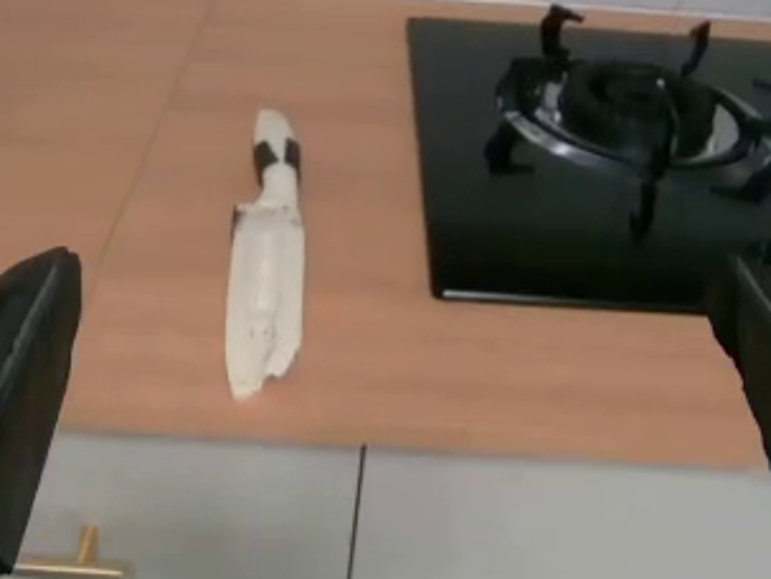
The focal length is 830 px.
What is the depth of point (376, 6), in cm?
82.9
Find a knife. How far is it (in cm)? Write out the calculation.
Location: (267, 285)
Edges: (232, 255), (303, 255)
Span in pixels = 303 - 232 = 71 px
Actual span ≈ 4.0 cm
Distance from the camera = focal length × actual span / span in pixels = 830 × 4.0 / 71 = 46.8 cm
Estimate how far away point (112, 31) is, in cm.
72.5
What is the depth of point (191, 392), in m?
0.400
